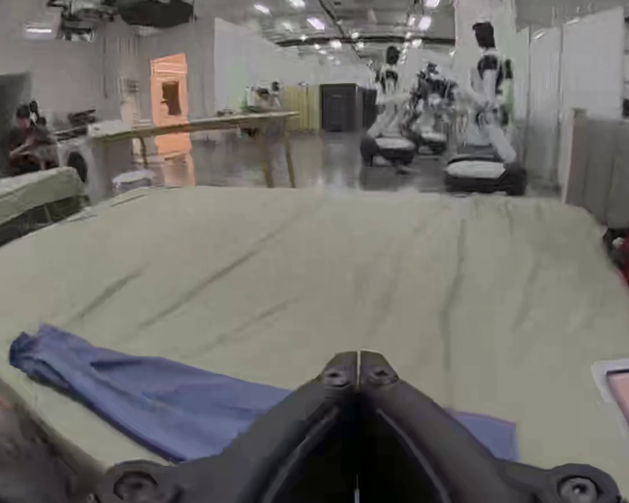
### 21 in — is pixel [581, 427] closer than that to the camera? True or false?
True

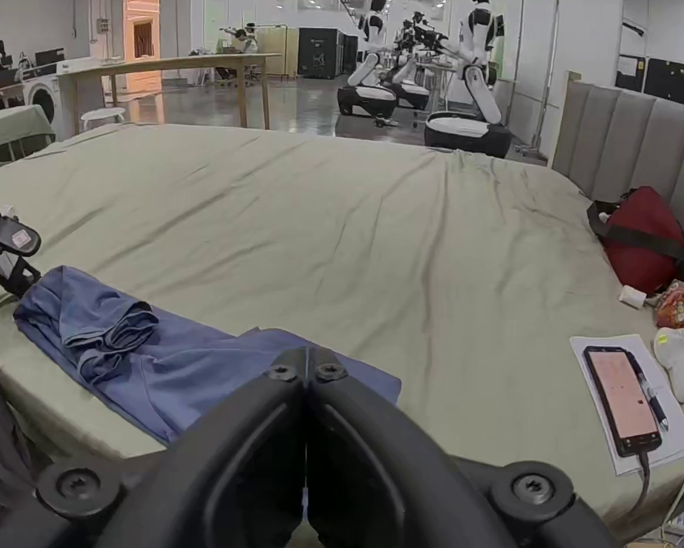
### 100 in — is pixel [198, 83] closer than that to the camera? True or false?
False

